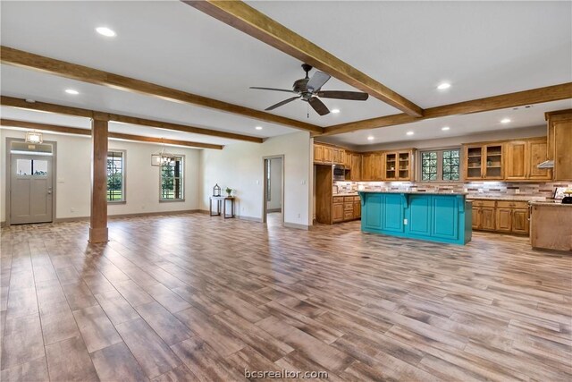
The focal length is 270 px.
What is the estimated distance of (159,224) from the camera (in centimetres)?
813

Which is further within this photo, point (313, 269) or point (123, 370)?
point (313, 269)

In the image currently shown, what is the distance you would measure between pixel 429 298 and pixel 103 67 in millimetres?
4840

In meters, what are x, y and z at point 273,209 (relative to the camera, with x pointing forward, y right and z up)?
(12.23, -0.54, -0.84)

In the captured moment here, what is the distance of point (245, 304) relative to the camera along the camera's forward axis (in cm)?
281

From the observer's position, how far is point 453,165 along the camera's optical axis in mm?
8188

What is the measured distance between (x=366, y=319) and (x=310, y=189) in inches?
199

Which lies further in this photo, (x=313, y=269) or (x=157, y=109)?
(x=157, y=109)

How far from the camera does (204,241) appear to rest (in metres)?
5.87

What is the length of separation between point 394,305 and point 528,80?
373cm

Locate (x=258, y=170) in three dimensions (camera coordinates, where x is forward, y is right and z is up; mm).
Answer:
(9047, -907, 684)

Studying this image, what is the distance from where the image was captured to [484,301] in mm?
2900

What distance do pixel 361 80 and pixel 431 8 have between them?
1289 mm

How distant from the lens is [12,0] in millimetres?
2229

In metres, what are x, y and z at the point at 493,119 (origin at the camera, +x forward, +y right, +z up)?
(6.00, 4.58, 1.58)

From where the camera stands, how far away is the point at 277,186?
12.5 metres

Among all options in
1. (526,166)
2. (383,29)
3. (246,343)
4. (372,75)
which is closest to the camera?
(246,343)

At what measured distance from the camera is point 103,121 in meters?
5.81

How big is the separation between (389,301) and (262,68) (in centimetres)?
314

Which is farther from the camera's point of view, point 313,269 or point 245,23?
point 313,269

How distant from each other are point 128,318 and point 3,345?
2.71ft

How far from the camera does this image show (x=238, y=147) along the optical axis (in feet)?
32.4

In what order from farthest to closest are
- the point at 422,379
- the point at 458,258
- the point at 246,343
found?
1. the point at 458,258
2. the point at 246,343
3. the point at 422,379
